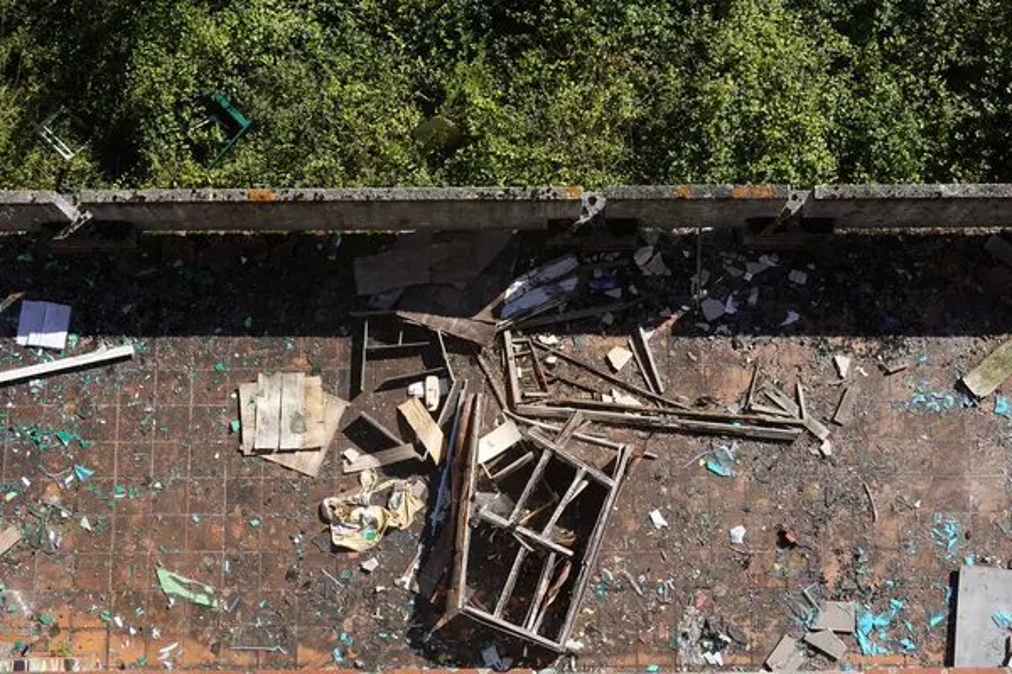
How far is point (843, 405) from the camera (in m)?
8.734
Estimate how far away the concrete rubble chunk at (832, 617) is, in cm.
845.3
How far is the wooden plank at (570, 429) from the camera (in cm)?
861.7
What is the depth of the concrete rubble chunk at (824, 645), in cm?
840.6
